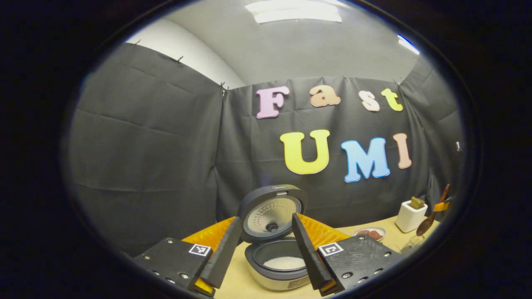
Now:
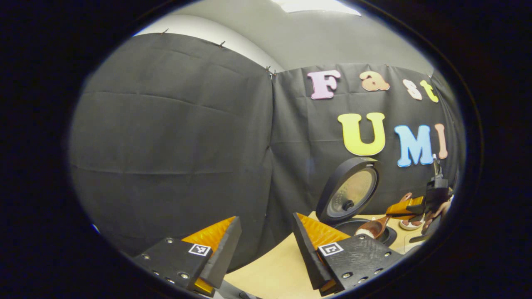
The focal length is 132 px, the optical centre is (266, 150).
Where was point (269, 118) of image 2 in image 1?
[215, 137]
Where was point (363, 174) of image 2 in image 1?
[279, 200]
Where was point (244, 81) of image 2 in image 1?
[192, 100]
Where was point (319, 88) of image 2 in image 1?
[266, 106]
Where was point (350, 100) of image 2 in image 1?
[295, 118]
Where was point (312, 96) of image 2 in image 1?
[258, 115]
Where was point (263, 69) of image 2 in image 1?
[217, 86]
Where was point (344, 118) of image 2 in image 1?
[287, 137]
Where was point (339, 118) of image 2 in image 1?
[281, 137]
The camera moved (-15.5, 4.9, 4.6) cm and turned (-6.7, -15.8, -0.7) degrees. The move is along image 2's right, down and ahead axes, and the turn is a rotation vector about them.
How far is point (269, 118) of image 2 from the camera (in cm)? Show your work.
Match in image 1: (215, 137)
Lens distortion: too large to triangulate
Depth by eye ≈ 110.1 cm
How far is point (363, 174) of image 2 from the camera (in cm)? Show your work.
Match in image 1: (279, 200)
Lens distortion: too large to triangulate
Depth by eye ≈ 31.9 cm
